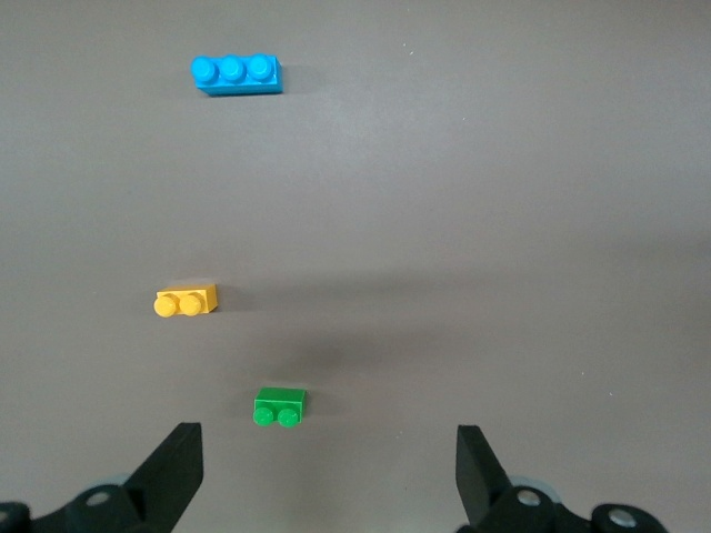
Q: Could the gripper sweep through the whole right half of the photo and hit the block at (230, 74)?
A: no
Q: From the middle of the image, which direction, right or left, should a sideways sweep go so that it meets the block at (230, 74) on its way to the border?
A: left
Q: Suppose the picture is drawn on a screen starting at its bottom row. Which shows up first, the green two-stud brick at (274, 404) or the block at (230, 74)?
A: the green two-stud brick
